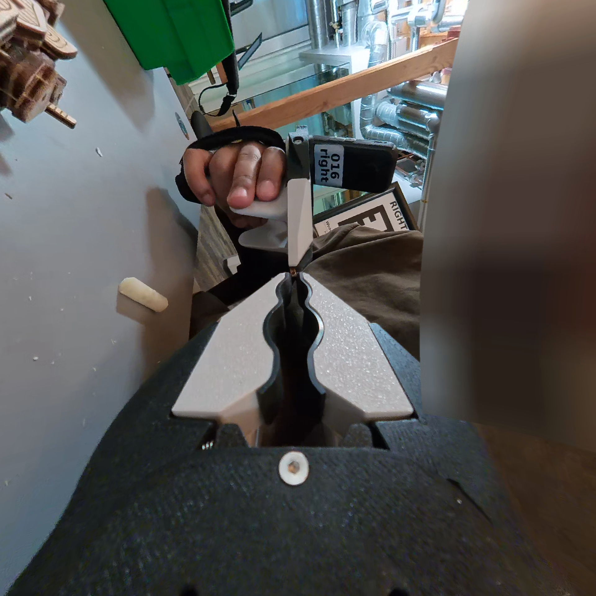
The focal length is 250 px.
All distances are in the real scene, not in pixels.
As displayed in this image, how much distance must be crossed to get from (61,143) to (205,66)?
0.244m

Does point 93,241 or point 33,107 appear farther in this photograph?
point 93,241

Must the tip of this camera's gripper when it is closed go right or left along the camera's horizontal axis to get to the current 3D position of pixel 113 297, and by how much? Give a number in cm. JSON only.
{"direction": "left", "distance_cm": 8.7}

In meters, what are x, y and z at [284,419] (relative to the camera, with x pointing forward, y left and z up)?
(0.180, 0.010, -0.088)

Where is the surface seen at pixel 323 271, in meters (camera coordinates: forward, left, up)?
(0.323, -0.033, 0.034)

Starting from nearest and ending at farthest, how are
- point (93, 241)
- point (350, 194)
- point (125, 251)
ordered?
point (93, 241) < point (125, 251) < point (350, 194)

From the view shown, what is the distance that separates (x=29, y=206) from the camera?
0.301 ft

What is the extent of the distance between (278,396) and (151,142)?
26.2cm

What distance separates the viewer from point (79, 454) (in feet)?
0.262

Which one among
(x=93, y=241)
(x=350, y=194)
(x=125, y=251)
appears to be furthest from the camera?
(x=350, y=194)

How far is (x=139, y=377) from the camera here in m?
0.116

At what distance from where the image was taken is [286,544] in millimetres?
41

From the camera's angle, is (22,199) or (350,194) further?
(350,194)

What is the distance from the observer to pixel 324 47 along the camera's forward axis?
475.3 centimetres

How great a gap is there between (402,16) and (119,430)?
4222 mm

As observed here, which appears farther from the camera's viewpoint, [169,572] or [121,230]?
[121,230]

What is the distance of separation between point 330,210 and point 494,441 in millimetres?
687

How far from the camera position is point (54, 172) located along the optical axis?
0.108m

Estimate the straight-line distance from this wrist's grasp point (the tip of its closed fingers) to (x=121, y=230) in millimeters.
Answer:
102

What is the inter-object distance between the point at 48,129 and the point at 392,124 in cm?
401.0

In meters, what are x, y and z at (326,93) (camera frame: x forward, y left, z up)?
(2.286, -0.257, 1.869)

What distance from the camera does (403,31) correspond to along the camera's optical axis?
10.240 feet

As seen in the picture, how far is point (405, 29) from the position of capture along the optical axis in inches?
121.97

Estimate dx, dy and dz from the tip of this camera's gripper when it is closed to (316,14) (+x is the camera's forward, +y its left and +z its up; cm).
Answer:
(441.4, -33.7, 515.9)

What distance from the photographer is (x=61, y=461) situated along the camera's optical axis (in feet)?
0.244

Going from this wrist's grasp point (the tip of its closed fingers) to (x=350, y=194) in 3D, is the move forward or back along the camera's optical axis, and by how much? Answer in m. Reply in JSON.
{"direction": "forward", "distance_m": 4.049}

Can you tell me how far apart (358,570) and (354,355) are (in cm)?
4.9
